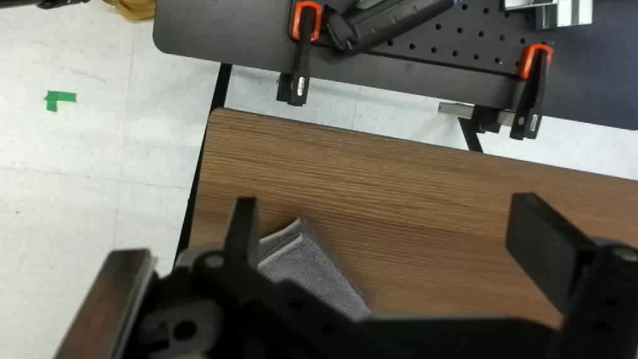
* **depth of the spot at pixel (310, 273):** 57.1 cm
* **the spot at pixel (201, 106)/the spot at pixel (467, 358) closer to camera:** the spot at pixel (467, 358)
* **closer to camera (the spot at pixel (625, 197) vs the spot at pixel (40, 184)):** the spot at pixel (625, 197)
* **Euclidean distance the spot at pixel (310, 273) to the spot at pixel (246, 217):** 44.6 cm
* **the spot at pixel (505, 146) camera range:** 139.1 cm
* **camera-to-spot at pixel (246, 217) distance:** 13.8 cm
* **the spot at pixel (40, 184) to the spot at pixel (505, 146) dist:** 133.2 cm
